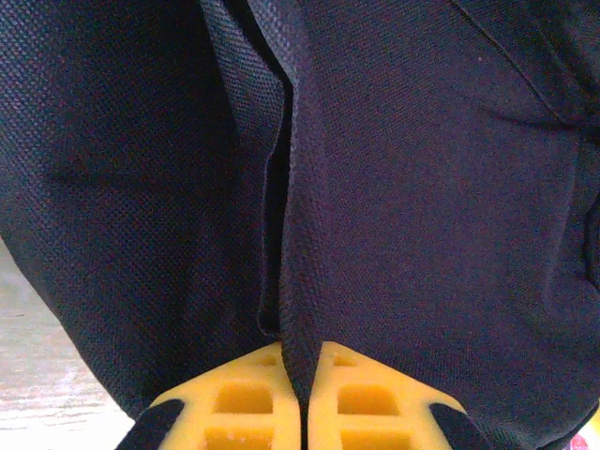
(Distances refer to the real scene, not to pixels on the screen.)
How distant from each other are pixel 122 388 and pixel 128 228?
3.8cm

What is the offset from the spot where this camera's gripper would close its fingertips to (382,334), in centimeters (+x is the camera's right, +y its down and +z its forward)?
(3.2, 1.4, 5.3)

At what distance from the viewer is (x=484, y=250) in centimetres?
18.7

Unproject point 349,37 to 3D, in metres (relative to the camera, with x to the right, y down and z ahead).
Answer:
(0.018, -0.069, 0.134)

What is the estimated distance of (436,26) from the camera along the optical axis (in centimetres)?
15.5

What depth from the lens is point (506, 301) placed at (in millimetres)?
195

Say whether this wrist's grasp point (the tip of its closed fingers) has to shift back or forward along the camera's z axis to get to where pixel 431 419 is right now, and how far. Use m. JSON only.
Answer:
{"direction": "back", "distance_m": 0.036}

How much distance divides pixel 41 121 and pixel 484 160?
0.182 meters

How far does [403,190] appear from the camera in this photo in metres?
0.155

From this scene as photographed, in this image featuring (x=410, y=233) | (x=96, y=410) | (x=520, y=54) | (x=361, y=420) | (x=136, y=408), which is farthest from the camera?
(x=520, y=54)

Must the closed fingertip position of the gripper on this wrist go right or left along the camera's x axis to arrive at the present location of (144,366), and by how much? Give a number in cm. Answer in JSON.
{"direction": "left", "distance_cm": 3.8}

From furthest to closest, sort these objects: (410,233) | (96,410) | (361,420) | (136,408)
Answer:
(410,233) → (96,410) → (136,408) → (361,420)

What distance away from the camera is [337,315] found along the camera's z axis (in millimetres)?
137

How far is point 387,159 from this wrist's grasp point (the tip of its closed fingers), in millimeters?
85

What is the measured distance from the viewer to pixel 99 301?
84 mm

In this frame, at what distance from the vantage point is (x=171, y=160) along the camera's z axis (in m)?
0.095

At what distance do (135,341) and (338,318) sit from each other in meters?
0.074

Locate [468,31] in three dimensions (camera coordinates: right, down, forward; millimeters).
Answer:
(77, -88, 167)

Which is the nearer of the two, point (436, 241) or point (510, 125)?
point (436, 241)

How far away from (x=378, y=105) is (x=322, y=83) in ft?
0.085

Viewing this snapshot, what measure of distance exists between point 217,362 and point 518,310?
0.573 ft

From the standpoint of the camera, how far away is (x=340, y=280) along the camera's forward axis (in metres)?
0.139

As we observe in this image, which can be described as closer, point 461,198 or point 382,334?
point 382,334

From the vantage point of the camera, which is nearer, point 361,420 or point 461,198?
point 361,420

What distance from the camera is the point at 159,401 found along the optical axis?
0.209 ft

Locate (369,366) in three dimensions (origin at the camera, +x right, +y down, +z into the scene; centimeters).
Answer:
(1.5, 3.0, 7.7)

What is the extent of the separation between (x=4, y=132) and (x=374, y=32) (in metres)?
0.122
